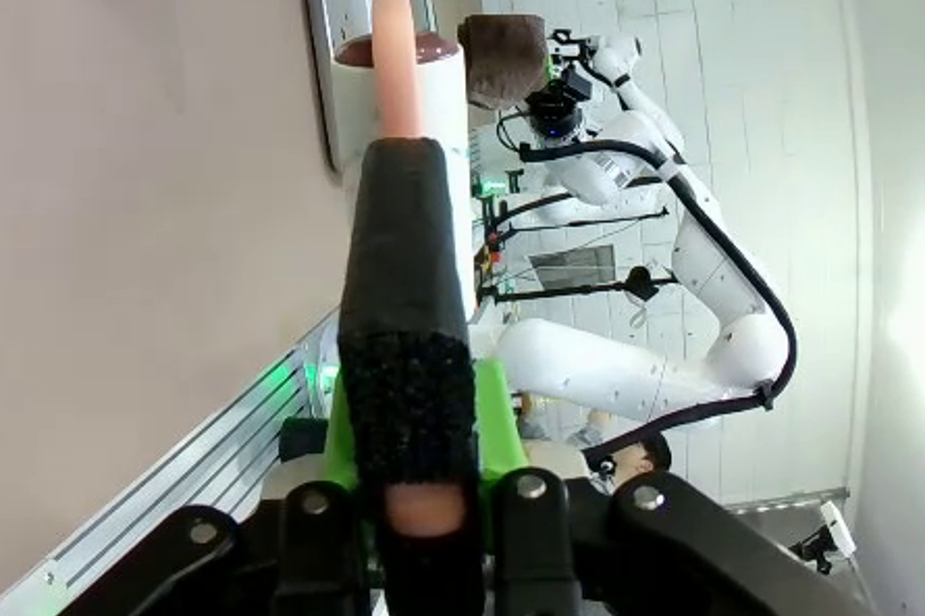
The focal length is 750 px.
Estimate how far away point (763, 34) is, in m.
3.693
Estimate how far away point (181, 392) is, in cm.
54.9
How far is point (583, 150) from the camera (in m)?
1.164
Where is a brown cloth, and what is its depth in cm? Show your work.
Location: (504, 46)
Edge pixels: (501, 15), (501, 107)
Apparent size = 107 - 15 = 92 px
True size ~ 12.7 cm
Depth = focal length * true size / apparent size = 750 * 12.7 / 92 = 103.5 cm
